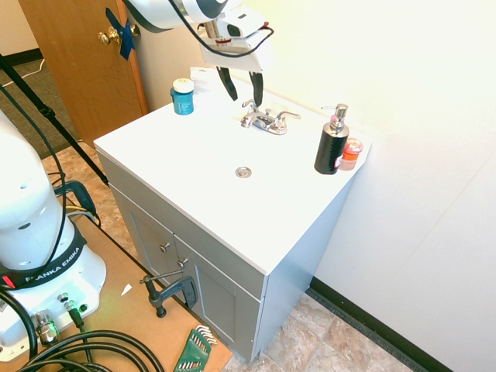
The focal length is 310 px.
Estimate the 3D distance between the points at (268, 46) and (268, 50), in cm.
0.9
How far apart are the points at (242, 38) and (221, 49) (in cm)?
9.5
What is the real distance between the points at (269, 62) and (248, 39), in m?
0.064
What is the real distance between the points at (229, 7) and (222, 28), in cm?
3.9
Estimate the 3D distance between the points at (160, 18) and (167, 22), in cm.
1.3
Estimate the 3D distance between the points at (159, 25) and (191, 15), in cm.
7.6
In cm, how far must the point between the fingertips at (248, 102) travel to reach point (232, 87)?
5.5
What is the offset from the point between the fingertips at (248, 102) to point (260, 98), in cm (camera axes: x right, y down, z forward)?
2.7, 0.2, -4.9
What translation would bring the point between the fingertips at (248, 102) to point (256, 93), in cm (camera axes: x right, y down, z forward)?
1.8, -0.5, -5.9
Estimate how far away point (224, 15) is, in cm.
59.7
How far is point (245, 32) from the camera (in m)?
0.585
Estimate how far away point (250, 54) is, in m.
0.627
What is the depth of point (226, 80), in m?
0.748
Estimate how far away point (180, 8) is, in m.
0.521
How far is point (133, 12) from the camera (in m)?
0.550
